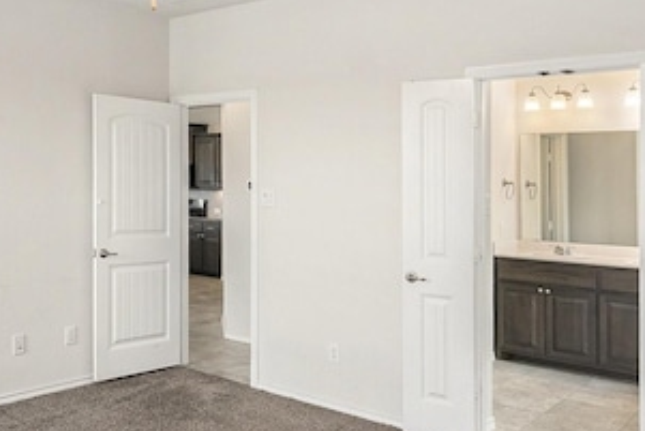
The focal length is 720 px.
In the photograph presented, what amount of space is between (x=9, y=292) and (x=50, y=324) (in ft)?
1.25

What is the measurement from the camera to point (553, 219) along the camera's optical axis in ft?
20.3

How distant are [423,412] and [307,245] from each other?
1.30 meters

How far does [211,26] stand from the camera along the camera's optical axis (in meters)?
5.33

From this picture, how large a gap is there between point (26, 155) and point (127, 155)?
749 millimetres

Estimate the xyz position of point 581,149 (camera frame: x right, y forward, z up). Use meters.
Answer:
(2.06, 6.03, 0.54)

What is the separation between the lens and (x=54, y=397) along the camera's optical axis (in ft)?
15.3

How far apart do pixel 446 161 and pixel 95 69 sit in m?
2.57

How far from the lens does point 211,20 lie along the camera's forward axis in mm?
5328

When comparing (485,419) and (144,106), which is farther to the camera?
(144,106)

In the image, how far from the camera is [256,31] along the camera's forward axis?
5.07m

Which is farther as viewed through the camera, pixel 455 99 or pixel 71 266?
pixel 71 266

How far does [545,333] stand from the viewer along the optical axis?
5.66m

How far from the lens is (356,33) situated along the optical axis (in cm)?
458

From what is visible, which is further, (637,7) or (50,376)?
(50,376)

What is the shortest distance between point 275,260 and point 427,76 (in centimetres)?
164

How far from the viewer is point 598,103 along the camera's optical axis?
19.5 ft

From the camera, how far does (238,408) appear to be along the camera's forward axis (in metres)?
4.62

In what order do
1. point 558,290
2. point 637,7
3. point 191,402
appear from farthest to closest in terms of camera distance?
point 558,290, point 191,402, point 637,7

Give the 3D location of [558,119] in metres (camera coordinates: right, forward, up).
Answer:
(1.92, 6.14, 0.80)

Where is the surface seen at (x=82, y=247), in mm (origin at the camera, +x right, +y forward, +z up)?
(-1683, 4933, -223)

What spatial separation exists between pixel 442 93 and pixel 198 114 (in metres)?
7.17

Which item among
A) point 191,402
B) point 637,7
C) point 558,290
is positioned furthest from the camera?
point 558,290
